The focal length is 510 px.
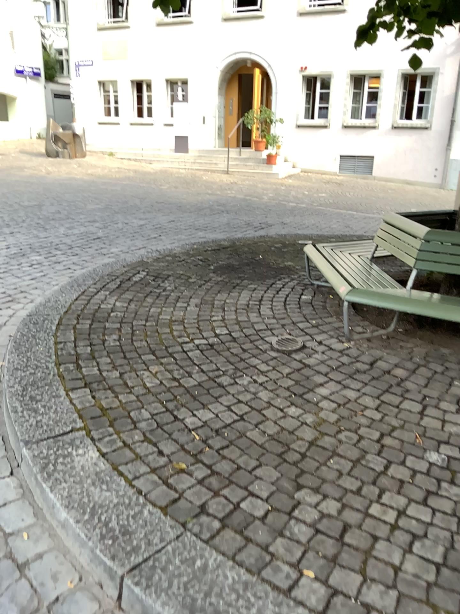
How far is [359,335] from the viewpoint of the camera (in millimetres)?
3463

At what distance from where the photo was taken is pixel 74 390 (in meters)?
2.60

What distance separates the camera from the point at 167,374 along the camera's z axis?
2.88 meters

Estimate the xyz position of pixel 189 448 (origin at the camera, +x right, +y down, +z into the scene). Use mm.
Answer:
(-181, 622, 2205)

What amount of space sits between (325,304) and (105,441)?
2.36 metres

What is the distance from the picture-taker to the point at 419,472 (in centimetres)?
212

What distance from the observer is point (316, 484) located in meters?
2.02

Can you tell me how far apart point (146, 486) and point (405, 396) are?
147cm

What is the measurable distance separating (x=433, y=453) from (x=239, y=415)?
0.90 metres

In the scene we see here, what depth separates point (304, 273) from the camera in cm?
496

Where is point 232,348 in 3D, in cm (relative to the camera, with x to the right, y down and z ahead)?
(1, 27, 327)

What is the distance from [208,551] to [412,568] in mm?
661

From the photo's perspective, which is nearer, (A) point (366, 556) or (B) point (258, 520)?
(A) point (366, 556)

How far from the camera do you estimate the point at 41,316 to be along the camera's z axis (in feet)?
11.7

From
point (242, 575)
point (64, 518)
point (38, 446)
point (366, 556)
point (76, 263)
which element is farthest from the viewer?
point (76, 263)

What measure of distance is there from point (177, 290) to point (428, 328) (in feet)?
6.68

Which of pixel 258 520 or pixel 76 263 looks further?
pixel 76 263

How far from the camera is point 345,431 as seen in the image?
93.4 inches

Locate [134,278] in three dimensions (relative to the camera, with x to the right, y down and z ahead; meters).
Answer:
(-0.88, -0.24, 4.59)

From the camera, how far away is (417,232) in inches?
136

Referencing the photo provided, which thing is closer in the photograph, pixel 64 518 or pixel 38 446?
pixel 64 518

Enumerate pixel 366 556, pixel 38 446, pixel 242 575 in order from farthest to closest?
1. pixel 38 446
2. pixel 366 556
3. pixel 242 575

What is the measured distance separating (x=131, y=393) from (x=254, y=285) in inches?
85.4
